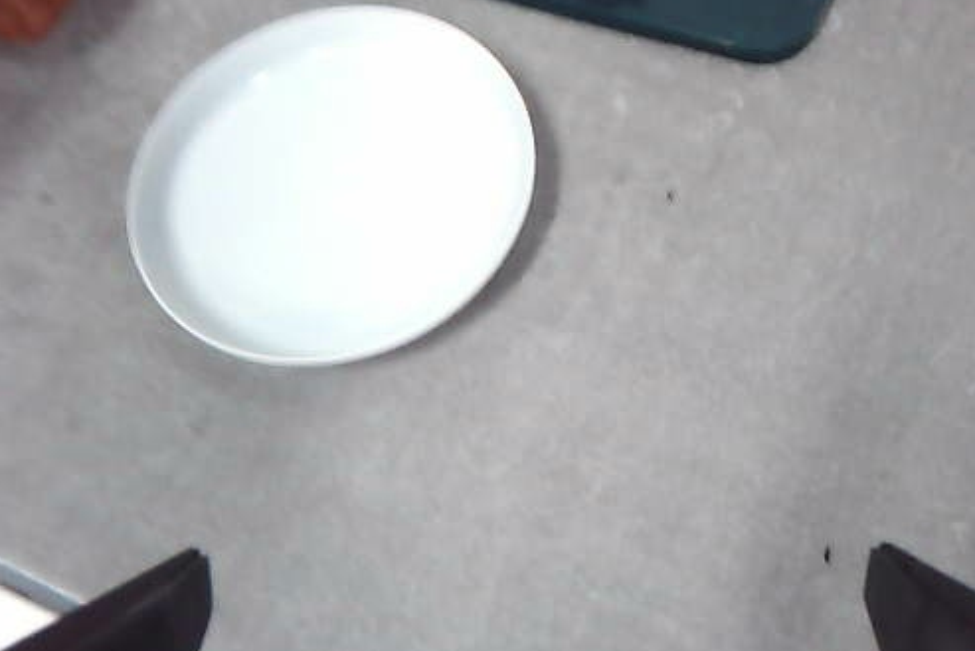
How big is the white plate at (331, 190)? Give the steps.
Physical size ≈ 18.7 cm
Edge pixels: (144, 280), (517, 93)
Apparent size = √((517 − 144)² + (280 − 93)²) = 417 px
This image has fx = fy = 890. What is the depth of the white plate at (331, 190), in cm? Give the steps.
Depth = focal length × physical size / apparent size = 890 × 18.7 / 417 = 39.9 cm
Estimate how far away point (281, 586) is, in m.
0.351
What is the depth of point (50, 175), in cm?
44.4
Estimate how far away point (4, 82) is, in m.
0.470
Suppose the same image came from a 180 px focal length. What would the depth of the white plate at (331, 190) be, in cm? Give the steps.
Depth = focal length × physical size / apparent size = 180 × 18.7 / 417 = 8.1 cm
